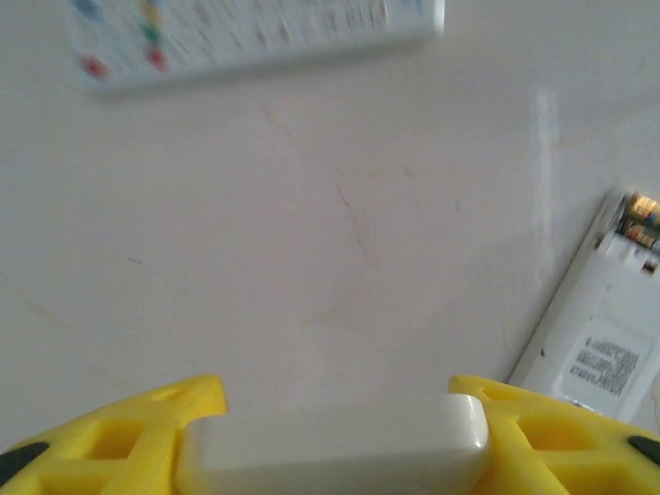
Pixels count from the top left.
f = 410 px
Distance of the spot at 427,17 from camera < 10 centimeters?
no
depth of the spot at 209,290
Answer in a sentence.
Its depth is about 21.5 centimeters.
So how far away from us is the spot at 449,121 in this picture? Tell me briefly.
20.3 centimeters or so.
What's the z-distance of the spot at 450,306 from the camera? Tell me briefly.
About 20.7 centimeters.
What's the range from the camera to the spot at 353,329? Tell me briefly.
Estimated at 21.1 centimeters.
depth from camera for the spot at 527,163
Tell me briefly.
About 20.1 centimeters from the camera.
